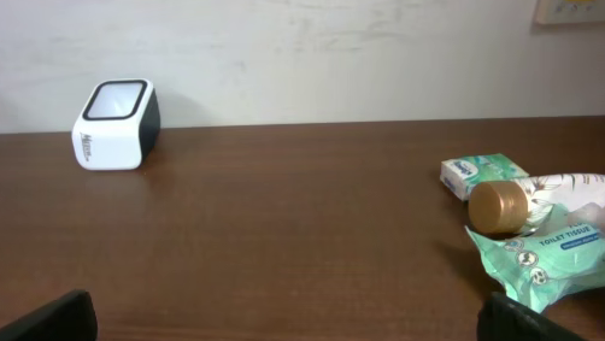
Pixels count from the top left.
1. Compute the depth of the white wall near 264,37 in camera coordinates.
Approximately 0.569 m.
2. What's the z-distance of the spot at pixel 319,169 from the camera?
That's 0.499 m.
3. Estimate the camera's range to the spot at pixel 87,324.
Depth: 0.091 m.
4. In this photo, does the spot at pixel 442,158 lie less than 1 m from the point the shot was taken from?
yes
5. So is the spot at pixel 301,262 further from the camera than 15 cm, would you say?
yes
